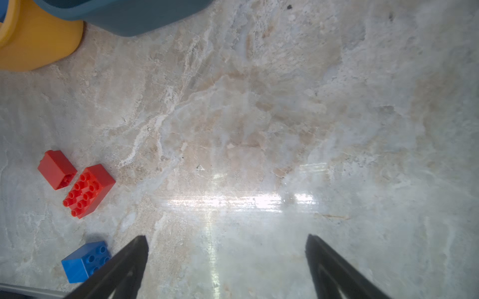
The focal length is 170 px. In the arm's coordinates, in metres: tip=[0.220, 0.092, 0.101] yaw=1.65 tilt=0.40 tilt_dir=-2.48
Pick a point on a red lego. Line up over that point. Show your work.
Red lego: at (95, 182)
Going straight down, the gripper lands at: (244, 187)
Offset right in the image ≈ -0.179 m
Offset up in the image ≈ -0.001 m
Image right, in the arm's axes = (cos(yaw), sin(yaw)) = (cos(1.65), sin(1.65)) = (-0.079, 0.997)
Image up, in the arm's axes = (-sin(yaw), cos(yaw)) = (-0.997, -0.079)
Move = offset right × image right + offset up × image up = -0.179 × (-0.079, 0.997) + (-0.001) × (-0.997, -0.079) = (0.015, -0.178) m
Target = tip + move = (0.220, 0.092) + (0.015, -0.178) = (0.235, -0.086) m
Length of the move = √(0.015² + (-0.178)²) = 0.179 m
Already lined up (within 0.02 m)? 0.179 ≥ 0.02, so no
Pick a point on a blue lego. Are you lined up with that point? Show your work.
Blue lego: at (90, 257)
Going straight down, the gripper lands at: (244, 187)
Offset right in the image ≈ -0.200 m
Offset up in the image ≈ -0.097 m
Image right, in the arm's axes = (cos(yaw), sin(yaw)) = (cos(1.65), sin(1.65)) = (-0.079, 0.997)
Image up, in the arm's axes = (-sin(yaw), cos(yaw)) = (-0.997, -0.079)
Move = offset right × image right + offset up × image up = -0.200 × (-0.079, 0.997) + (-0.097) × (-0.997, -0.079) = (0.113, -0.192) m
Target = tip + move = (0.220, 0.092) + (0.113, -0.192) = (0.333, -0.100) m
Length of the move = √(0.113² + (-0.192)²) = 0.223 m
Lined up (within 0.02 m)? 0.223 ≥ 0.02, so no
